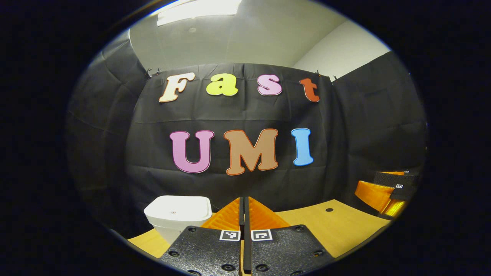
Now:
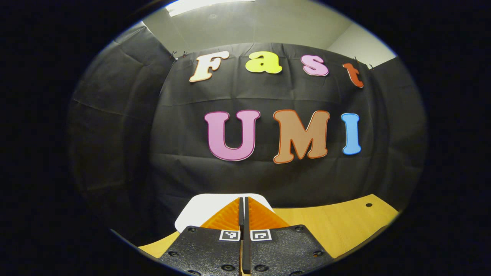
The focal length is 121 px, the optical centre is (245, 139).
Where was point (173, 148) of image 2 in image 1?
[145, 161]
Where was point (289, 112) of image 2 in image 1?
[238, 132]
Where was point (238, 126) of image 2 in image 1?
[196, 144]
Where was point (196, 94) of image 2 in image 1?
[163, 114]
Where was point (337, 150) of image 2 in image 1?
[288, 162]
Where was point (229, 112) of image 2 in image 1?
[190, 132]
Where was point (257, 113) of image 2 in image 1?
[211, 133]
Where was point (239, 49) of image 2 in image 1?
[204, 71]
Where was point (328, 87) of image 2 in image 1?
[279, 106]
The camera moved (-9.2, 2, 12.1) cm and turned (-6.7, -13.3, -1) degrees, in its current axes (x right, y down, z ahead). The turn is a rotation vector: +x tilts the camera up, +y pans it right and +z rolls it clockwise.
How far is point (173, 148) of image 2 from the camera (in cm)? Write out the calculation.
Same point in image 1: (145, 161)
Lens distortion: too large to triangulate
Depth ≈ 66.8 cm
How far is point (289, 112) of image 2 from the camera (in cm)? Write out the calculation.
Same point in image 1: (238, 132)
Lens distortion: too large to triangulate
Depth ≈ 53.9 cm
